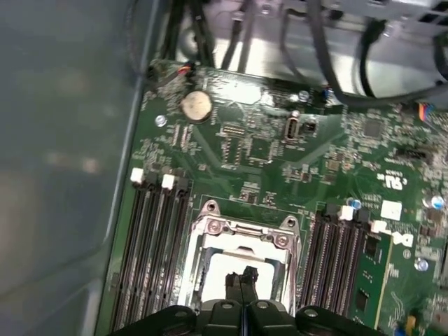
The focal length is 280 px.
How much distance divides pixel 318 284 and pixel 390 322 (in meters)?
0.057

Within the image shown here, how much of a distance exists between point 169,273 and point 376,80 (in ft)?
0.680

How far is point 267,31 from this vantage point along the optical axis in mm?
210

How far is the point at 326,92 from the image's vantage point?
175mm

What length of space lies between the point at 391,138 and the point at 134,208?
0.608 ft

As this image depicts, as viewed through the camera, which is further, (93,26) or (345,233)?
(345,233)

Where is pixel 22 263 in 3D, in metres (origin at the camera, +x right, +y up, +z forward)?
(-0.080, -0.037, 0.109)

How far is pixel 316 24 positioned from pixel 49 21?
0.113 meters

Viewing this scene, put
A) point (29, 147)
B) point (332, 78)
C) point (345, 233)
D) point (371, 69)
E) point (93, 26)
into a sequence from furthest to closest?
point (371, 69)
point (345, 233)
point (332, 78)
point (93, 26)
point (29, 147)

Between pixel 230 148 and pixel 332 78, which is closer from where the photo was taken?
pixel 332 78

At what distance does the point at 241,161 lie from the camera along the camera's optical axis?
19.4cm

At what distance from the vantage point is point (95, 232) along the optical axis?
170 millimetres

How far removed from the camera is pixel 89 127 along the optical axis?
14.0cm

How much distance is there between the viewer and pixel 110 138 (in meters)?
0.166

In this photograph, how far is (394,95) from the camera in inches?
7.30

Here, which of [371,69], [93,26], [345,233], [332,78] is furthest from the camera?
[371,69]

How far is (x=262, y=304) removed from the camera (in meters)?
0.110

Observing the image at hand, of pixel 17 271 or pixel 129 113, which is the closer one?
pixel 17 271

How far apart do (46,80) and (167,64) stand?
0.106 meters

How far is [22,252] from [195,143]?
0.118 metres

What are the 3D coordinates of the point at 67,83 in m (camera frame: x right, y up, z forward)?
(-0.066, 0.037, 0.116)

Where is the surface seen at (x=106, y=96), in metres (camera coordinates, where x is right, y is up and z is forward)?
(-0.064, 0.042, 0.152)

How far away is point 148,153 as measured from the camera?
19.6cm
